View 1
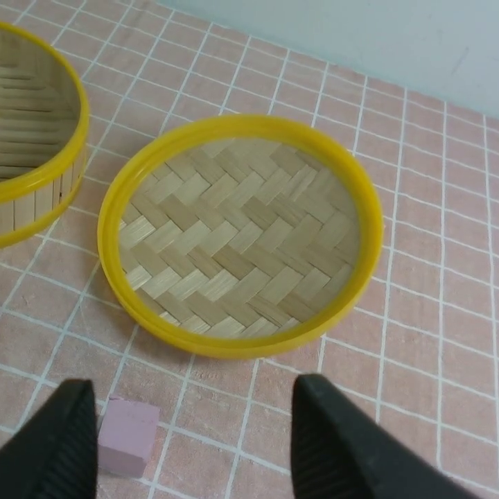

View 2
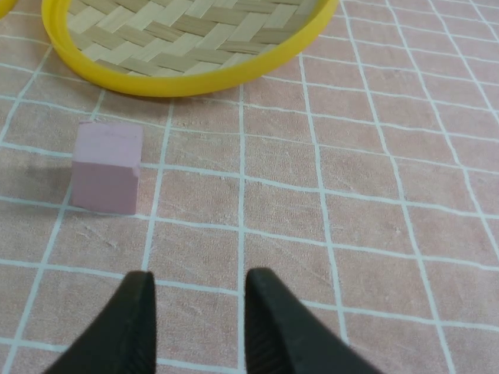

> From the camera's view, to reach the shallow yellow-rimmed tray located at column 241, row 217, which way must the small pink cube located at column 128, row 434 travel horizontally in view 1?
right
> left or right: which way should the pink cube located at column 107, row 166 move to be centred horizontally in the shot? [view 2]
right
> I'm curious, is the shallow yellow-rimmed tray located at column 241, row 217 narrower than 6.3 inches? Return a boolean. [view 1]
false
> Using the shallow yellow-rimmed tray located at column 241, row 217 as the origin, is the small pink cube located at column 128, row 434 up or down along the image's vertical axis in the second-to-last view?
down
